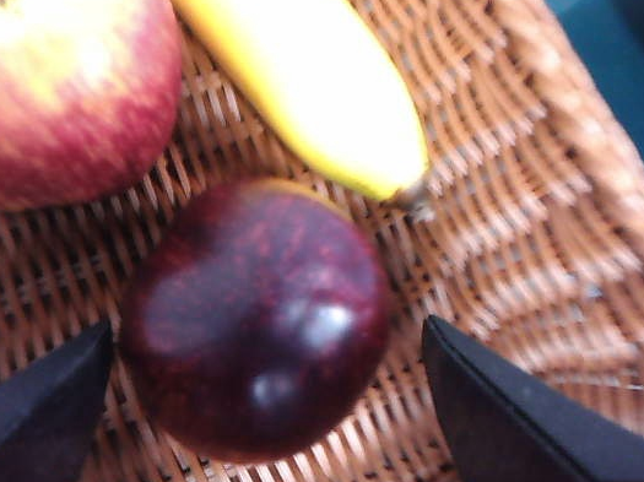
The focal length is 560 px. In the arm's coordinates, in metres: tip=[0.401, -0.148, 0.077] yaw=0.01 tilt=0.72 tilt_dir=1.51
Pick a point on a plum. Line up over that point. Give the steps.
Plum: pixel (258, 317)
Going straight down, the gripper lands at: (273, 334)
Error right in the image ≈ -0.004 m
Error up in the image ≈ 0.000 m
Image right, in the arm's axes = (cos(yaw), sin(yaw)) = (cos(0.01), sin(0.01)) = (1.000, 0.010)
Image up, in the arm's axes = (-sin(yaw), cos(yaw)) = (-0.010, 1.000)
Move = error right × image right + error up × image up = -0.004 × (1.000, 0.010) + 0.000 × (-0.010, 1.000) = (-0.004, 0.000) m
New position = tip + move = (0.401, -0.148) + (-0.004, 0.000) = (0.397, -0.148) m
Length of the move = √((-0.004)² + 0.000²) = 0.004 m
Lined up before moving (within 0.02 m)? 0.004 < 0.02, so yes
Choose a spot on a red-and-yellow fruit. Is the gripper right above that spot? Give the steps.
Red-and-yellow fruit: pixel (16, 42)
Going straight down, the gripper lands at: (273, 334)
Error right in the image ≈ -0.051 m
Error up in the image ≈ 0.050 m
Image right, in the arm's axes = (cos(yaw), sin(yaw)) = (cos(0.01), sin(0.01)) = (1.000, 0.010)
Image up, in the arm's axes = (-sin(yaw), cos(yaw)) = (-0.010, 1.000)
Move = error right × image right + error up × image up = -0.051 × (1.000, 0.010) + 0.050 × (-0.010, 1.000) = (-0.051, 0.049) m
New position = tip + move = (0.401, -0.148) + (-0.051, 0.049) = (0.350, -0.099) m
Length of the move = √((-0.051)² + 0.049²) = 0.071 m
Lined up (within 0.02 m)? 0.071 ≥ 0.02, so no
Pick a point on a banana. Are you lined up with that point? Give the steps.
Banana: pixel (285, 42)
Going straight down, the gripper lands at: (273, 334)
Error right in the image ≈ 0.003 m
Error up in the image ≈ 0.073 m
Image right, in the arm's axes = (cos(yaw), sin(yaw)) = (cos(0.01), sin(0.01)) = (1.000, 0.010)
Image up, in the arm's axes = (-sin(yaw), cos(yaw)) = (-0.010, 1.000)
Move = error right × image right + error up × image up = 0.003 × (1.000, 0.010) + 0.073 × (-0.010, 1.000) = (0.002, 0.073) m
New position = tip + move = (0.401, -0.148) + (0.002, 0.073) = (0.403, -0.075) m
Length of the move = √(0.002² + 0.073²) = 0.073 m
Lined up (within 0.02 m)? 0.073 ≥ 0.02, so no
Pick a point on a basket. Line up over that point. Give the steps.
Basket: pixel (530, 151)
Going straight down, the gripper lands at: (273, 334)
Error right in the image ≈ 0.064 m
Error up in the image ≈ 0.044 m
Image right, in the arm's axes = (cos(yaw), sin(yaw)) = (cos(0.01), sin(0.01)) = (1.000, 0.010)
Image up, in the arm's axes = (-sin(yaw), cos(yaw)) = (-0.010, 1.000)
Move = error right × image right + error up × image up = 0.064 × (1.000, 0.010) + 0.044 × (-0.010, 1.000) = (0.064, 0.045) m
New position = tip + move = (0.401, -0.148) + (0.064, 0.045) = (0.465, -0.103) m
Length of the move = √(0.064² + 0.045²) = 0.078 m
Lined up before moving (within 0.02 m)? 0.078 ≥ 0.02, so no
